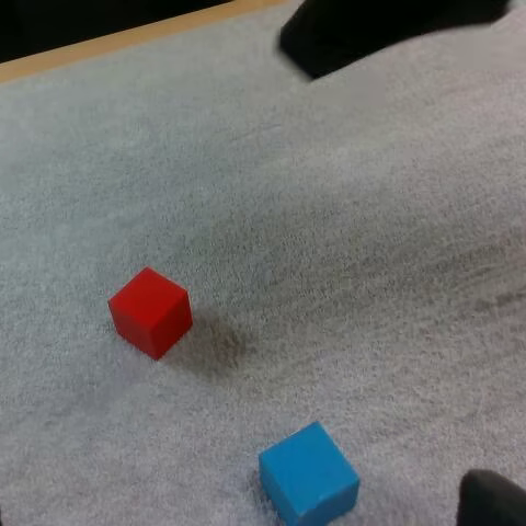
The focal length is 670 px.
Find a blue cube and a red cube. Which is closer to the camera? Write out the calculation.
Blue cube: pixel (307, 478), depth ≈ 33.2 cm
Red cube: pixel (150, 312), depth ≈ 39.9 cm
Compare the depths: 33.2 < 39.9
Closer to the camera: blue cube
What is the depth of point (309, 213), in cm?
47.6
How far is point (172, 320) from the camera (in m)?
0.41
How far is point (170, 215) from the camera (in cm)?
48.6
